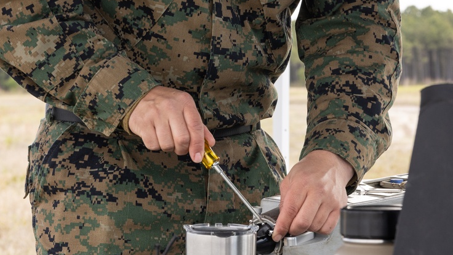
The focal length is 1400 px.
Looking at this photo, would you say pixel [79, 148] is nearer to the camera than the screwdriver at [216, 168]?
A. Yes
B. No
B

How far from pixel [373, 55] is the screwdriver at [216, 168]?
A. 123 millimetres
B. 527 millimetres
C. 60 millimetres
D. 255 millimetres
B

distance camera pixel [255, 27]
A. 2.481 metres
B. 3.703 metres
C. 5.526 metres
A

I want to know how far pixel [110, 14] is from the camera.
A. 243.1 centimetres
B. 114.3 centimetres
A

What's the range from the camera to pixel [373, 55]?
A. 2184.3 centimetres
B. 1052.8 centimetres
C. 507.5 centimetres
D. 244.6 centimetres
D

